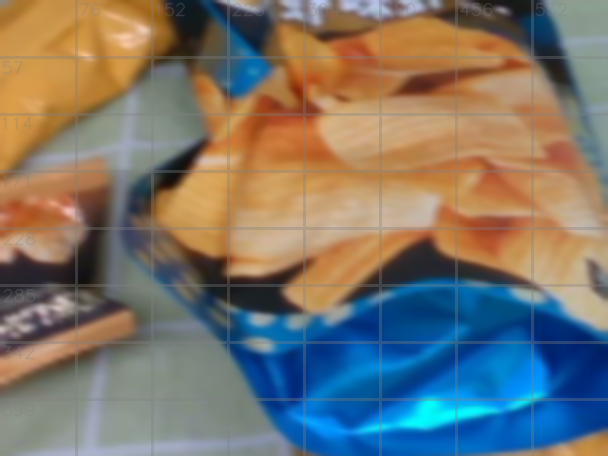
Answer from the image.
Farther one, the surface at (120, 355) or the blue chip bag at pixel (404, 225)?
The surface at (120, 355).
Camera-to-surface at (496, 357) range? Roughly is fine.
Approximately 312 mm.
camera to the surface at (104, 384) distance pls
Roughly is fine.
Approximately 363 mm.
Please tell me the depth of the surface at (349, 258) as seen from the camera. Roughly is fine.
Approximately 286 mm.
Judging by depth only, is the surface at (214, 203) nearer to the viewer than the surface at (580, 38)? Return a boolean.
True
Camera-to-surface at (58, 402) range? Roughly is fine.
Approximately 360 mm.
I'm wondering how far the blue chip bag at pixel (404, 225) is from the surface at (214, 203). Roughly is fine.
Approximately 52 mm.
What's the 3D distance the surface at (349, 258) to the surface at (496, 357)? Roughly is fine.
Approximately 50 mm.
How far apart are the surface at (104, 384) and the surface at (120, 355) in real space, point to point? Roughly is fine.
Approximately 10 mm.
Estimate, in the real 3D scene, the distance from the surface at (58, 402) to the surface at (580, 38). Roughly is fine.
Approximately 218 mm.
